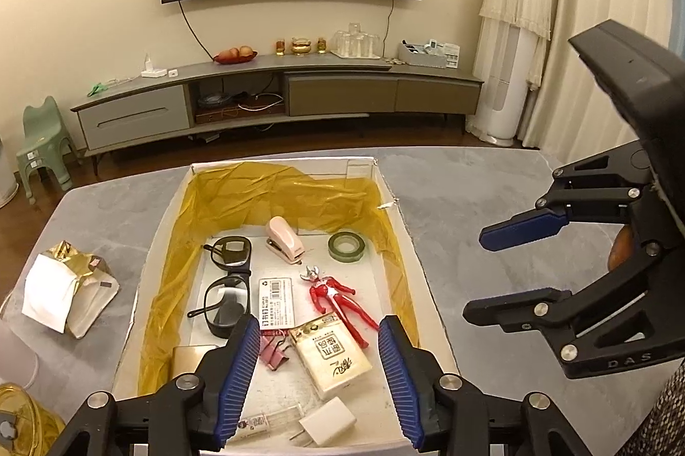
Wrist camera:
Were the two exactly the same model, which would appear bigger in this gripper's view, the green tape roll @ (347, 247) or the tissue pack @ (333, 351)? the tissue pack
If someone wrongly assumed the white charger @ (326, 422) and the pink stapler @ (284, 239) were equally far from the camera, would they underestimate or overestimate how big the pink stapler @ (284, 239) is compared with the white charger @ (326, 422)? underestimate
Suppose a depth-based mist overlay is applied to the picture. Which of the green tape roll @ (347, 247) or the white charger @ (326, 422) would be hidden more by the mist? the green tape roll
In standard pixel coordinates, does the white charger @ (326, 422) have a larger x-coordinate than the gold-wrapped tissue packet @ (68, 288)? yes
